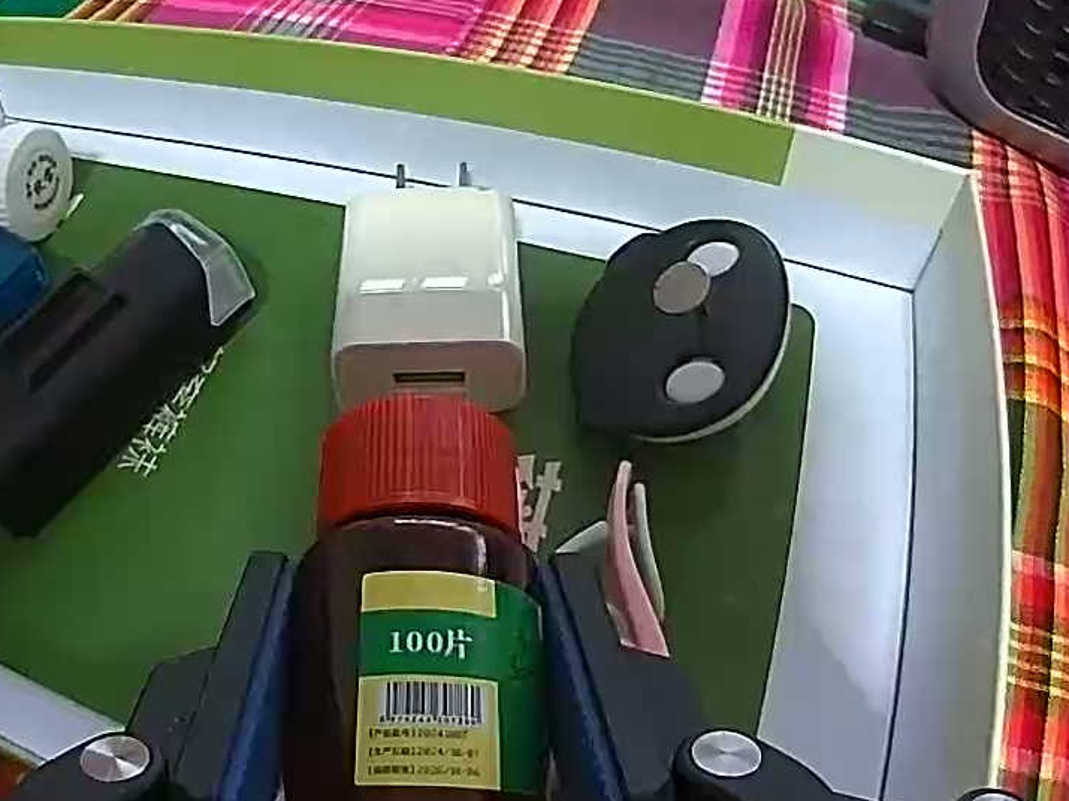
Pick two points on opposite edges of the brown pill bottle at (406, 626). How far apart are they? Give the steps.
Actual size ≈ 2.9 cm
Edges: (290, 626), (538, 626)
Apparent size = 538 - 290 = 248 px
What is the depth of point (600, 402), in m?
0.15
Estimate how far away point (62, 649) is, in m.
0.14
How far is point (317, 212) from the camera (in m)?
0.20
